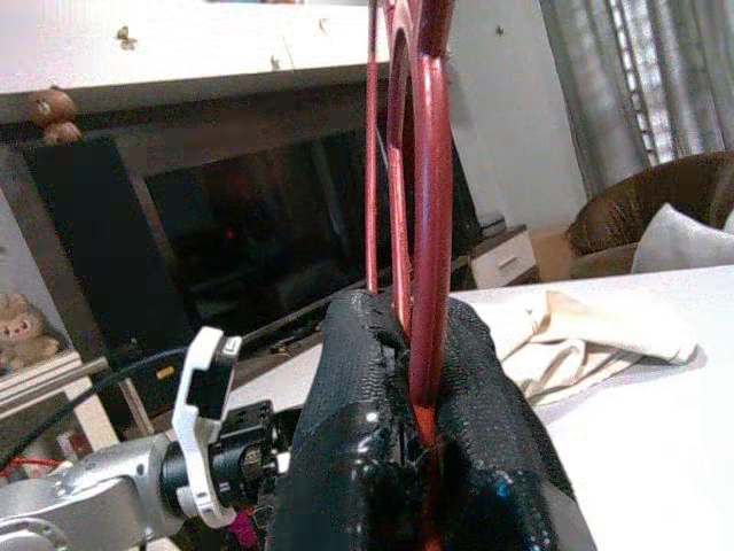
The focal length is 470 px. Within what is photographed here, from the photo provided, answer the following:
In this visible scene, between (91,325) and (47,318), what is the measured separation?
71 mm

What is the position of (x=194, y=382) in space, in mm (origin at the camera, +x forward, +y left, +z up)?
(274, 102, -64)

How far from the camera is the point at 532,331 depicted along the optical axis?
58.0cm

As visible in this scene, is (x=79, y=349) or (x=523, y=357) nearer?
(x=523, y=357)

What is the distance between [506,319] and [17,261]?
2.778 feet

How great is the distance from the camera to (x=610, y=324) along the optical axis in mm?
551

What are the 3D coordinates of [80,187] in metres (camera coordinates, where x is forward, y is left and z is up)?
(0.892, 0.555, 0.168)

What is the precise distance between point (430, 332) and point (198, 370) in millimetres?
244

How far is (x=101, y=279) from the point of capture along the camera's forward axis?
893 millimetres

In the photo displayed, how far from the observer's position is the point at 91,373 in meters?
0.805

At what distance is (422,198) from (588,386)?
21.72 inches

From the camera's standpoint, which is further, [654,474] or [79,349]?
[79,349]

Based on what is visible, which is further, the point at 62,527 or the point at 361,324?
the point at 62,527

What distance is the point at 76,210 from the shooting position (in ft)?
2.899

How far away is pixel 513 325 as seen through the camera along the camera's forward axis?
1.938 feet

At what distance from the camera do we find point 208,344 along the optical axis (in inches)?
11.12

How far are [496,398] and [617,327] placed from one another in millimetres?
557

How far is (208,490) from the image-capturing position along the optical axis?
272mm

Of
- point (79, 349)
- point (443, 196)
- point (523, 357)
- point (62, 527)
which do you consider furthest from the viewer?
point (79, 349)

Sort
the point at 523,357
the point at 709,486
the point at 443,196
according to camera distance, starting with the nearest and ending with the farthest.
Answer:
the point at 443,196 → the point at 709,486 → the point at 523,357

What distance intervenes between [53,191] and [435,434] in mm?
1018

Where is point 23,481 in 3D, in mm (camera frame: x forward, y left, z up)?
(274, 203, -121)

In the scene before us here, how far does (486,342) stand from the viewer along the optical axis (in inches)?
3.01
